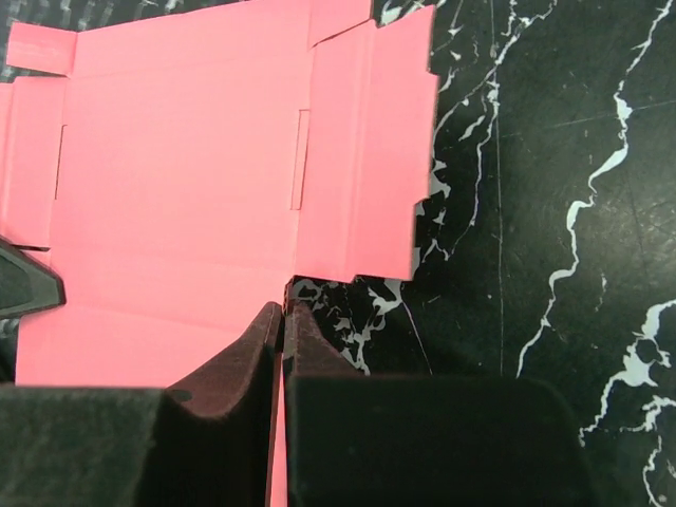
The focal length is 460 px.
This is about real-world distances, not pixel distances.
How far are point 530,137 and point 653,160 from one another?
38mm

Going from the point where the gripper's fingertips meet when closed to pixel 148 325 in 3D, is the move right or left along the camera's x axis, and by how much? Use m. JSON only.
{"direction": "left", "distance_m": 0.058}

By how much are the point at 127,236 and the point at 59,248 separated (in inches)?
1.58

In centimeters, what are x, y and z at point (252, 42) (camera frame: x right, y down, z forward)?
(-3.1, -7.6, 16.4)

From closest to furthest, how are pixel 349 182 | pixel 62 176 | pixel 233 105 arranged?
pixel 349 182
pixel 233 105
pixel 62 176

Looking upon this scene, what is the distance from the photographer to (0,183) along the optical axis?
0.202 meters

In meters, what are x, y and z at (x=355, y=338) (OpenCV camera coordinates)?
(0.007, 0.038, 0.205)

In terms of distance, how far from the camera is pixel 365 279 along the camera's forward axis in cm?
20.4

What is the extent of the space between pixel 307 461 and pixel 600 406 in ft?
0.506

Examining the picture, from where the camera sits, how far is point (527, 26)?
0.576 ft

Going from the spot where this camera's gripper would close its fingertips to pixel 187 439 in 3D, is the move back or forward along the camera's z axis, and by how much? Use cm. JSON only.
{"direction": "back", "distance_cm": 11.0}

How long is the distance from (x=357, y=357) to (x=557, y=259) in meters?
0.090

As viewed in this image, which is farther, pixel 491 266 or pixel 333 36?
pixel 491 266

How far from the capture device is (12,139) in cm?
20.2

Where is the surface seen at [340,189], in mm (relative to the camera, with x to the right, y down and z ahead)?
(0, -20, 145)

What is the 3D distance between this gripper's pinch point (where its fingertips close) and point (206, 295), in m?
0.038

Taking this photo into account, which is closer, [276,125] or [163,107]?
[276,125]

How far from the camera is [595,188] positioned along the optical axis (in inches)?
6.26

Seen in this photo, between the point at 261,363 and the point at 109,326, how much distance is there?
12.5cm

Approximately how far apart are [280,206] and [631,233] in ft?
0.375

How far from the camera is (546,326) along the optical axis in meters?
0.164

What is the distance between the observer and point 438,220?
0.618 feet

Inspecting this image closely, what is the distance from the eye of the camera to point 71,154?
0.642 feet

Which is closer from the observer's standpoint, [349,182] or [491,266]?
[349,182]

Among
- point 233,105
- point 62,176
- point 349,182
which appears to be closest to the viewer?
point 349,182

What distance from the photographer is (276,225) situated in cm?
15.8

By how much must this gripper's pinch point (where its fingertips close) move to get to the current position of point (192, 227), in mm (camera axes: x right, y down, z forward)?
(-38, -29, 24)
